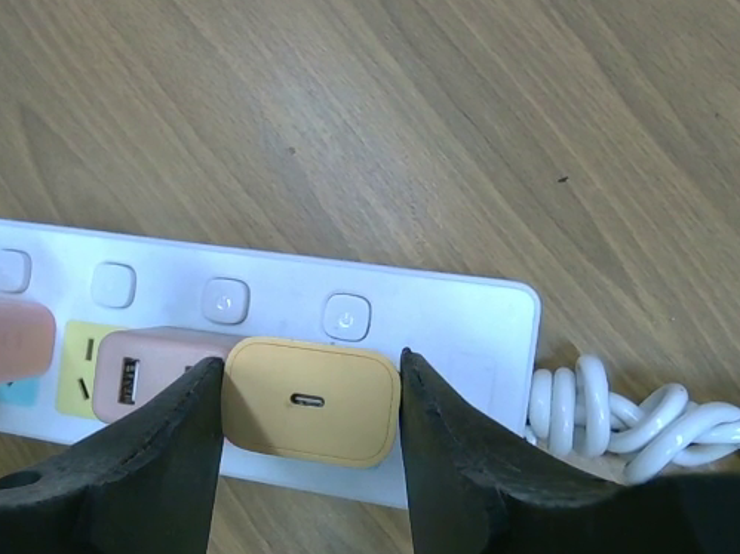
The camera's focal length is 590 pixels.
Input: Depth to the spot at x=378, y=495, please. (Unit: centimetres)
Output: approx. 19.0 centimeters
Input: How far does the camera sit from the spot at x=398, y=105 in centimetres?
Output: approx. 22.4 centimeters
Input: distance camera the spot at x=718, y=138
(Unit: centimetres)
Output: approx. 21.2 centimeters
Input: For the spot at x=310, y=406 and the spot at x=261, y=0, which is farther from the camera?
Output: the spot at x=261, y=0
